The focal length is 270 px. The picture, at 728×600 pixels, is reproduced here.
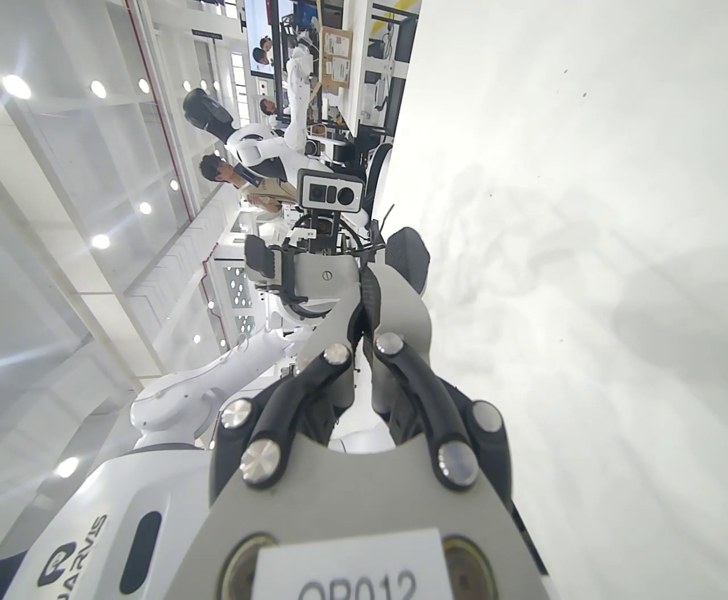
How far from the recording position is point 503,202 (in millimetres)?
230

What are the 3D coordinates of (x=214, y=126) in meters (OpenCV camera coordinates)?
(-0.896, -0.936, 1.461)

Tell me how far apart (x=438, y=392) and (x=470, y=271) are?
225 millimetres

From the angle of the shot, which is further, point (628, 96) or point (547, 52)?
point (547, 52)

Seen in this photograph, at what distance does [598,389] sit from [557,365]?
27mm

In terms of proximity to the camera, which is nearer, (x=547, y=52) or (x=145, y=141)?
(x=547, y=52)

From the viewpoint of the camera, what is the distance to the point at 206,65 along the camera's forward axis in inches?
171.43

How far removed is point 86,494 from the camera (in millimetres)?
337

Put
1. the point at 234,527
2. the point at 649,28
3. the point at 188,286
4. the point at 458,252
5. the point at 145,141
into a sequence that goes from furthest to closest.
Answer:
the point at 188,286
the point at 145,141
the point at 458,252
the point at 649,28
the point at 234,527

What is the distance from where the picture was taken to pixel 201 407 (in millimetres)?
488

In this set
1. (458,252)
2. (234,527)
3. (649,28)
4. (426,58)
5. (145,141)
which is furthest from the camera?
(145,141)

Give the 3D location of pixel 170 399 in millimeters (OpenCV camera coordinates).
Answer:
(-369, 205, 466)

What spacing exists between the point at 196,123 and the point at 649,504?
200.9 cm

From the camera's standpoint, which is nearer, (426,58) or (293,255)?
(293,255)

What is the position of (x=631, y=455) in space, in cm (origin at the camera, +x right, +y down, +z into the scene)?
(14.2, 9.1, 14.0)

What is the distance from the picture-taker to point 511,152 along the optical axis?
0.222 metres

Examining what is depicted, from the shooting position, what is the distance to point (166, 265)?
4.551 meters

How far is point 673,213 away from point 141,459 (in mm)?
628

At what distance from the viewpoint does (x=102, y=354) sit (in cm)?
405.8

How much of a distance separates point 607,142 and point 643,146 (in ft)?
0.066

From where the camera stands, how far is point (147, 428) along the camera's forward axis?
1.460ft

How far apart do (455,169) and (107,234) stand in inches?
207.95

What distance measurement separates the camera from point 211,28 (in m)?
3.958
